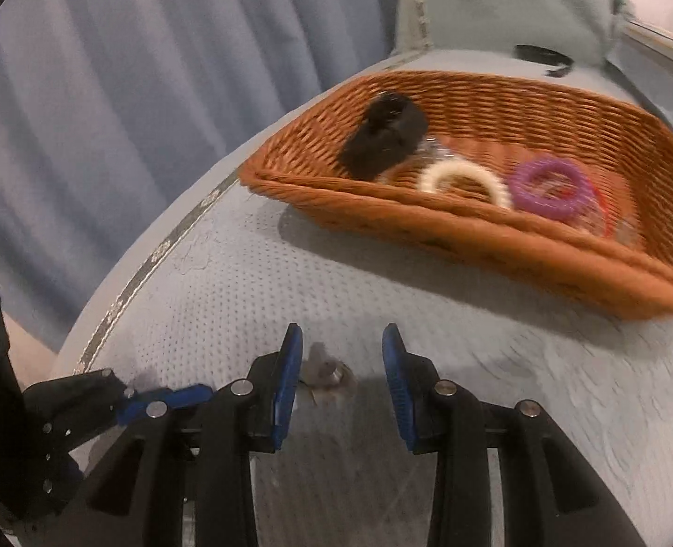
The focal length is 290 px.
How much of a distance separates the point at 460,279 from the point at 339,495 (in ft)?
0.40

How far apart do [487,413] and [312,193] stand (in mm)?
110

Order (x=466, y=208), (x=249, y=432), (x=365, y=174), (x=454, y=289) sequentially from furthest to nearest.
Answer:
(x=365, y=174) → (x=454, y=289) → (x=466, y=208) → (x=249, y=432)

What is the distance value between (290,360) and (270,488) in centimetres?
7.2

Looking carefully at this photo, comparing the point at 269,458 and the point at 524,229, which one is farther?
the point at 269,458

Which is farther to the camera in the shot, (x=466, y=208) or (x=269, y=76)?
(x=269, y=76)

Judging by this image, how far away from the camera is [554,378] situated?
0.10 meters

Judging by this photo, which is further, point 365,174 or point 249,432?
point 365,174

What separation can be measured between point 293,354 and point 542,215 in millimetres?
139

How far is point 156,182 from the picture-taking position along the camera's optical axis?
0.43 metres

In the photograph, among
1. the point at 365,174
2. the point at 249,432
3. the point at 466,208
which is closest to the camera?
the point at 249,432

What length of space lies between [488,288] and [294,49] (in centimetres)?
69.1

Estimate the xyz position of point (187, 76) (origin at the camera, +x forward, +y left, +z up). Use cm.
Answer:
(36.7, 26.5, 34.3)

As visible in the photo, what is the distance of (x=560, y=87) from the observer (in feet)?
0.45

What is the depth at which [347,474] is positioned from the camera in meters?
0.10

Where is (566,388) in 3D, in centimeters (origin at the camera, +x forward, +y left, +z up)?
(9.0, -10.1, -5.2)

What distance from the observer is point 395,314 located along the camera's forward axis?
144mm

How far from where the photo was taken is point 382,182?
0.615 ft

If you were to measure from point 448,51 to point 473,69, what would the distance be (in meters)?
0.36

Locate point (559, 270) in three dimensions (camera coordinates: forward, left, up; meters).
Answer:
(0.071, -0.071, 0.000)

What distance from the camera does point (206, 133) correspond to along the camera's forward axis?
1.472ft

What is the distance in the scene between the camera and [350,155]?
0.627 ft

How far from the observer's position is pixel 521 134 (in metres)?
0.18
